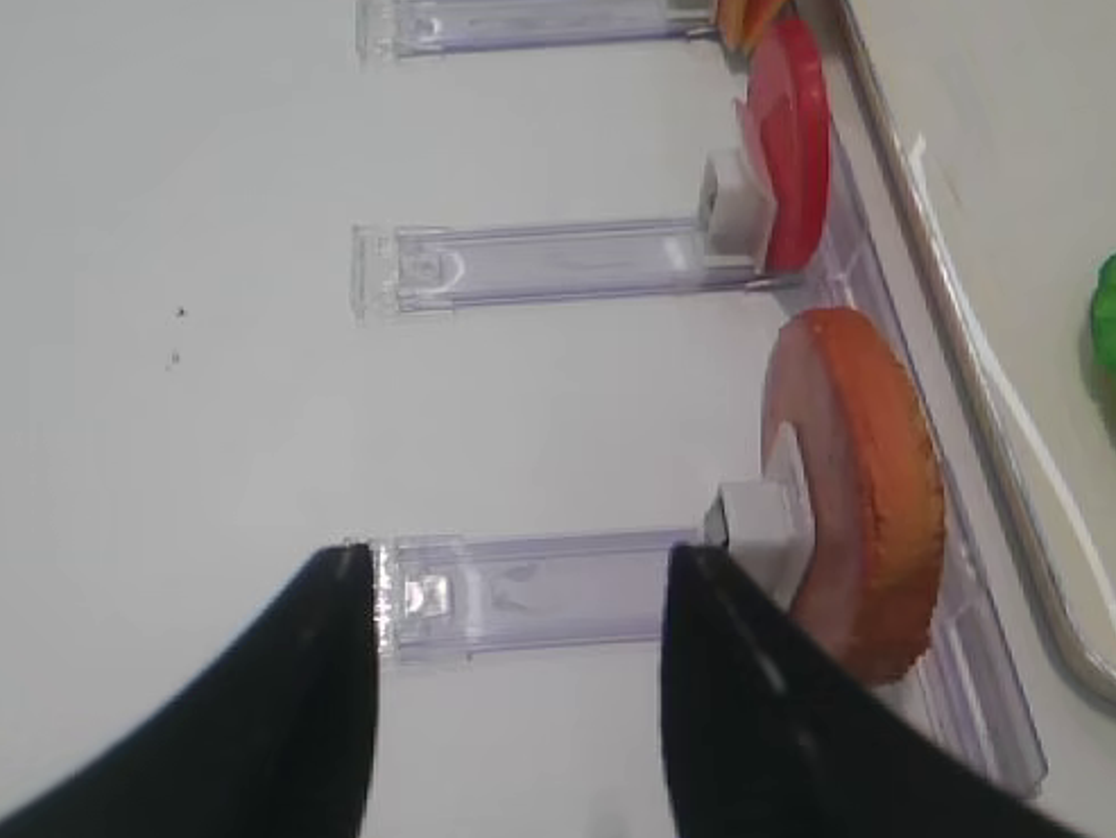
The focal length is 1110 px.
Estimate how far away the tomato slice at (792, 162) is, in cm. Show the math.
True size ≈ 7.6 cm
Endpoints: (770, 31), (809, 261)
Apparent size = √((809 − 770)² + (261 − 31)²) = 233 px
Distance from the camera = focal length × true size / apparent size = 1110 × 7.6 / 233 = 36.2 cm
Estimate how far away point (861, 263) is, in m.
0.395
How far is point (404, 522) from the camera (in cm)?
34.3
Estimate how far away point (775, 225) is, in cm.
36.5
